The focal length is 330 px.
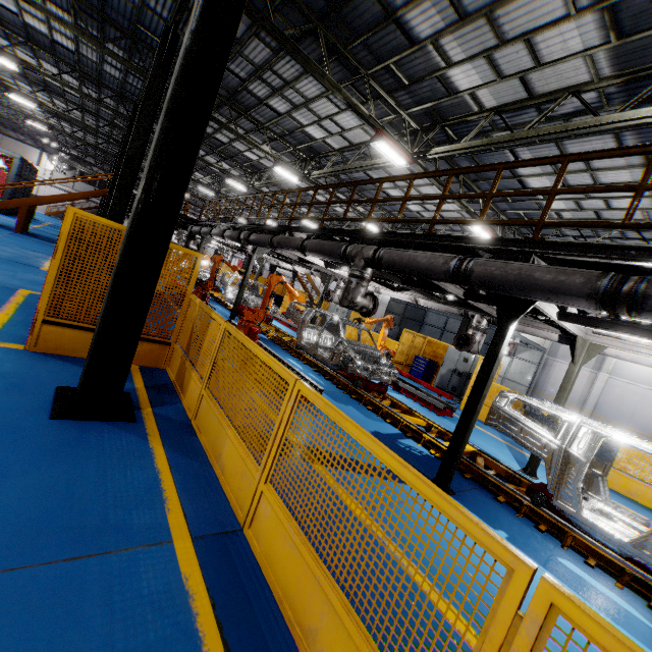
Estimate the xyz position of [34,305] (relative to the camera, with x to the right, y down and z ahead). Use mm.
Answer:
(-6267, -448, 7000)

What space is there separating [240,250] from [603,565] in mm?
12464

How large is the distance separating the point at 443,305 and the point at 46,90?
96.5 ft

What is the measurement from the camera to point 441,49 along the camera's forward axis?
8.26 m

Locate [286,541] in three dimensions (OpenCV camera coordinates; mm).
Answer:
(-307, 1685, 2549)

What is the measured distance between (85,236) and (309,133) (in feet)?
42.2

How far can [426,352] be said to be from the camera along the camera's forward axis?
668 inches

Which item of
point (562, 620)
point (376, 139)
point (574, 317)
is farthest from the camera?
point (376, 139)

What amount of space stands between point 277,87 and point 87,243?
10.8 m

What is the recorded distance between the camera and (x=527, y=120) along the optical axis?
9570 mm

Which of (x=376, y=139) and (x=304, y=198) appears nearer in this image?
(x=376, y=139)

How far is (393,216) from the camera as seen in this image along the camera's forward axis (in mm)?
22047

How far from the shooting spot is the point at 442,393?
11.4 metres

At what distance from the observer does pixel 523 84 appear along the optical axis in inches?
327

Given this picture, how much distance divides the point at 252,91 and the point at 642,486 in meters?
18.6

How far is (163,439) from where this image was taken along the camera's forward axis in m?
3.93

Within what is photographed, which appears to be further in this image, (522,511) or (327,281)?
(327,281)

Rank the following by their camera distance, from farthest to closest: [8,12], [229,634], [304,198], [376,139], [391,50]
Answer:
[304,198]
[8,12]
[376,139]
[391,50]
[229,634]

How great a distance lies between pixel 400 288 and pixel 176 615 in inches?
435

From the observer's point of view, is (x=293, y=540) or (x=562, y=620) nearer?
(x=293, y=540)

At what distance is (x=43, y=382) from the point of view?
4.21m

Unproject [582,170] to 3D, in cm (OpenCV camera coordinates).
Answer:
(850, -516, 1082)

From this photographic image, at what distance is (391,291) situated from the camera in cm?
1254
